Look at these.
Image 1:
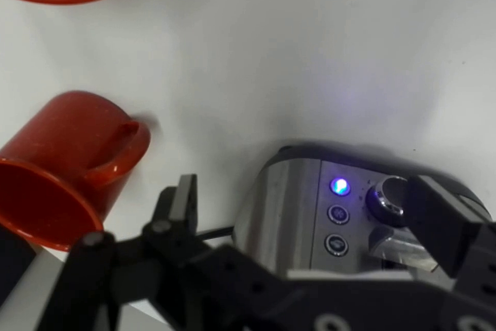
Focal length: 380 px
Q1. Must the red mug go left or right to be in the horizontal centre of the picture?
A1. Right

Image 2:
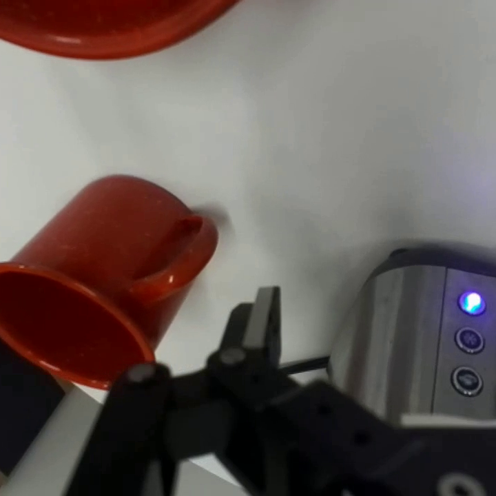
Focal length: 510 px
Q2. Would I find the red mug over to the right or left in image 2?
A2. Left

